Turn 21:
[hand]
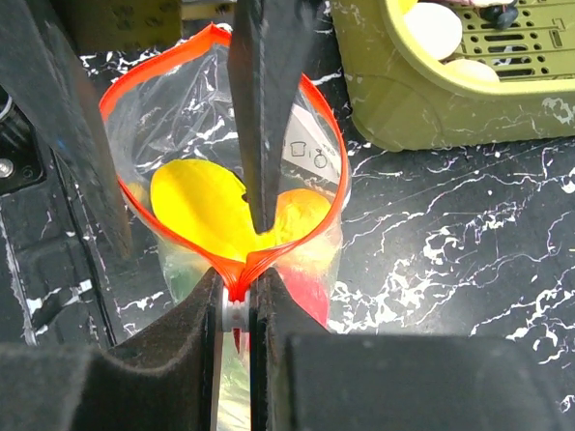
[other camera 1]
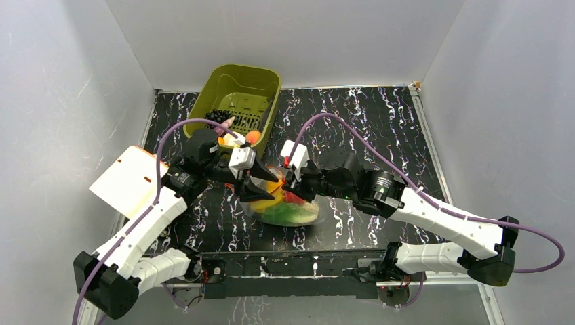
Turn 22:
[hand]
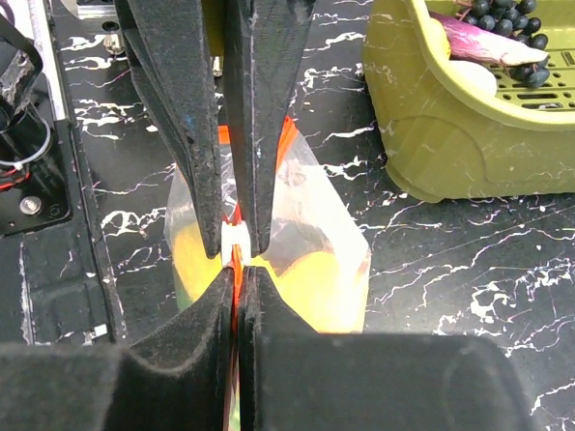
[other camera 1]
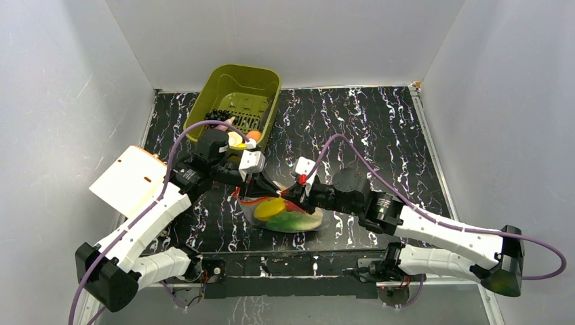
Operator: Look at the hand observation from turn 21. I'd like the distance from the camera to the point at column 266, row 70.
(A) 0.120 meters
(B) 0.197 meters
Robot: A
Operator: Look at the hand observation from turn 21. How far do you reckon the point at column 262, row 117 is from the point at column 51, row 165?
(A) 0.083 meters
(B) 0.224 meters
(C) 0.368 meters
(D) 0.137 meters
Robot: C
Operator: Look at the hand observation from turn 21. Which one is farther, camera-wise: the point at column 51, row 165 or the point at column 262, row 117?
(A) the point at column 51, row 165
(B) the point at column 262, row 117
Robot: A
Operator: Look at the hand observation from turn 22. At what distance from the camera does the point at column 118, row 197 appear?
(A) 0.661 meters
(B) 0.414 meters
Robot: B
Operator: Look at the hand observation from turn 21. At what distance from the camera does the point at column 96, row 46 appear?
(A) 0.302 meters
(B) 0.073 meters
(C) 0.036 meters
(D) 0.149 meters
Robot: D
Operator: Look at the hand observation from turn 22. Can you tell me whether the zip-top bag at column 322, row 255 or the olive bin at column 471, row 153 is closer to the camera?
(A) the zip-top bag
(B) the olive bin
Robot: A
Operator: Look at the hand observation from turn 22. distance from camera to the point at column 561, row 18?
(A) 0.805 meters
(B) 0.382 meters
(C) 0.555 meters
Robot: C
